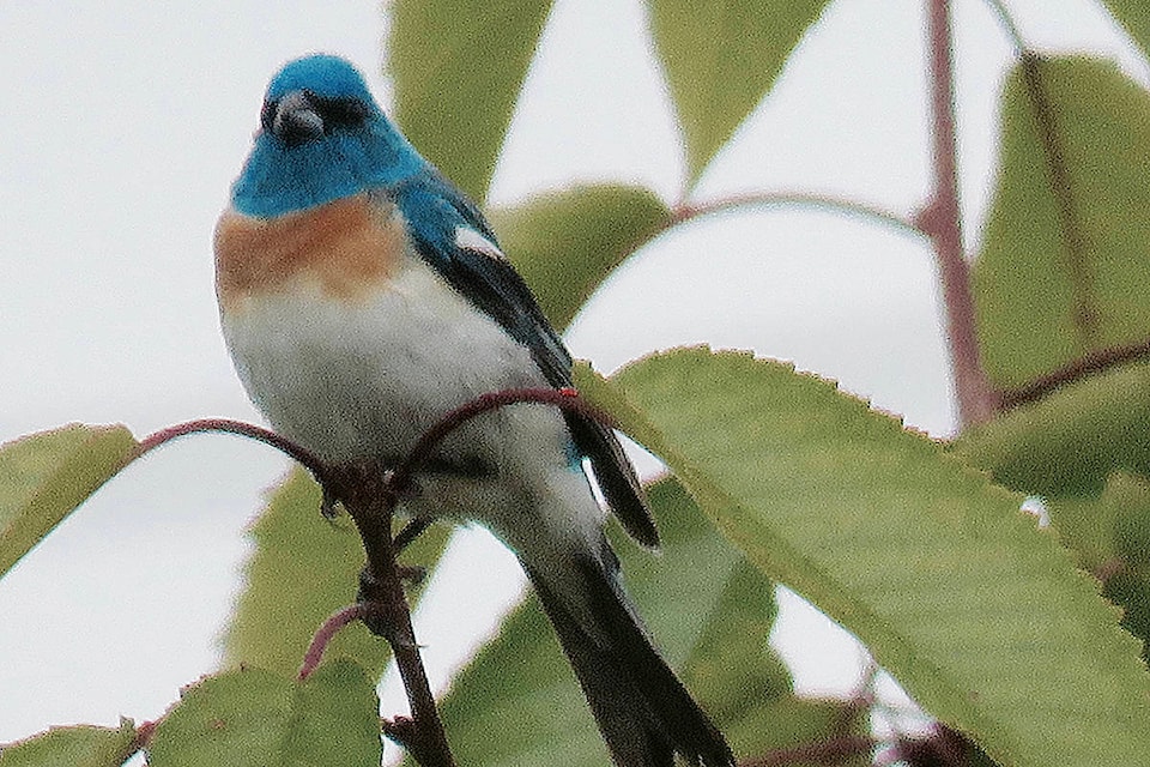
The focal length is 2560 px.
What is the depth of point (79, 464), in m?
0.322
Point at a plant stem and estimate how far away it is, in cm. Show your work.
Position in the image: (800, 201)
Endpoints: (676, 209), (925, 233)
Size in the image = sqrt((925 - 676)**2 + (233 - 209)**2) = 250 px
Actual size ~ 4.3 cm
Depth = focal length * actual size / size in the image = 2560 * 4.3 / 250 = 44.0 cm
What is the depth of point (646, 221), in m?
0.436
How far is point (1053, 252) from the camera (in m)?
0.457
